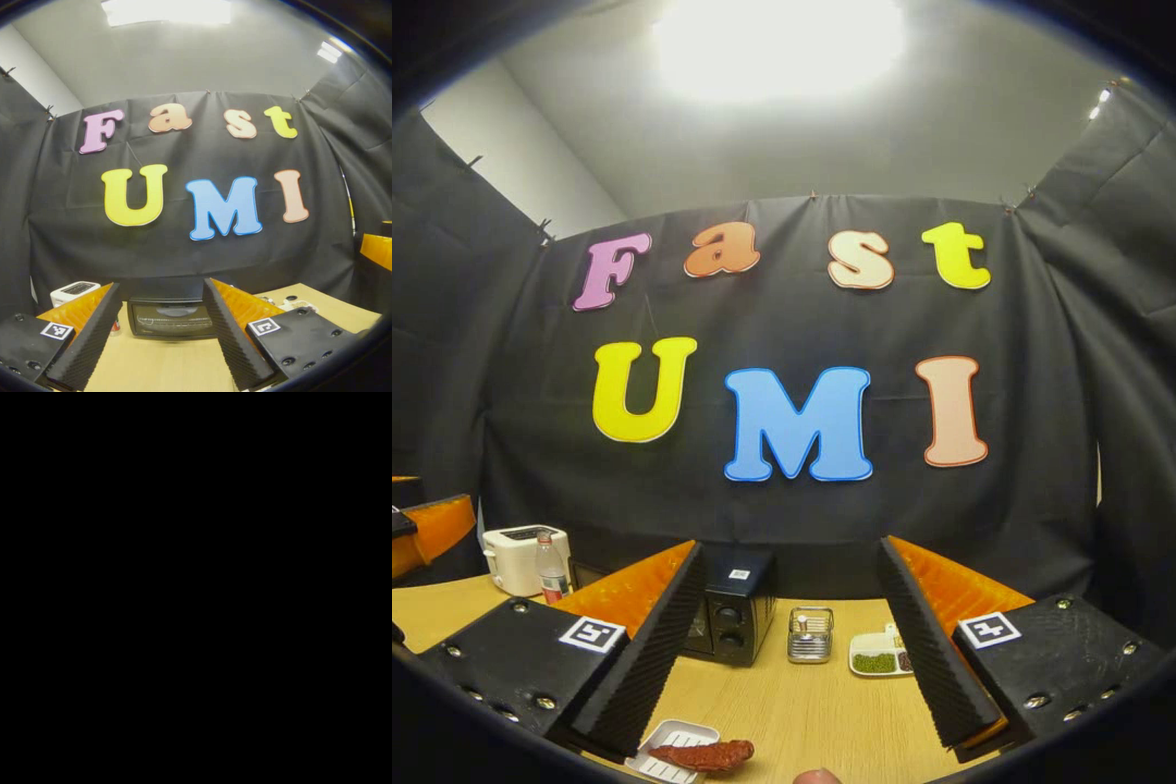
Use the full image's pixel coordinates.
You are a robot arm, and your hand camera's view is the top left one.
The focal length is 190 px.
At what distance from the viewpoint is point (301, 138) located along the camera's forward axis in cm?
108.0

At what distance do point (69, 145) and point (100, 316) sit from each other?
1236 millimetres

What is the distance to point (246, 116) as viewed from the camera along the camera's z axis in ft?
3.540

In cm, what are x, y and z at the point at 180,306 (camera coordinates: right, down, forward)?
(-2.4, 35.6, 42.9)

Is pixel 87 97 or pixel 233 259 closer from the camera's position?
pixel 233 259

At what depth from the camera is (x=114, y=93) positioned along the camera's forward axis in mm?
2010

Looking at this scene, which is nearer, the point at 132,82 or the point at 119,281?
the point at 119,281

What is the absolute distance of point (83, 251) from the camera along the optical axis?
0.752 metres

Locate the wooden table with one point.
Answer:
[156, 368]

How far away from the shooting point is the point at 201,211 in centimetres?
87.2

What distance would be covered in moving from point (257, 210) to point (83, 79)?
269.3 cm

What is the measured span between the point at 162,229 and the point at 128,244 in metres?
0.186

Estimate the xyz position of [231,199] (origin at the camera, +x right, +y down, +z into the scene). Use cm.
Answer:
(18.1, 1.8, 90.0)

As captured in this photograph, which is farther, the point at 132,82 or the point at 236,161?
the point at 132,82

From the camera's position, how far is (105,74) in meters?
1.668

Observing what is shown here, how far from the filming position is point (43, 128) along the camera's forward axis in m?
0.901

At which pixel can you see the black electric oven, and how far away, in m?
(170,318), 0.434 m

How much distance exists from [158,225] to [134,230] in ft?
0.380

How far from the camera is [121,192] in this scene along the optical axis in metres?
0.860
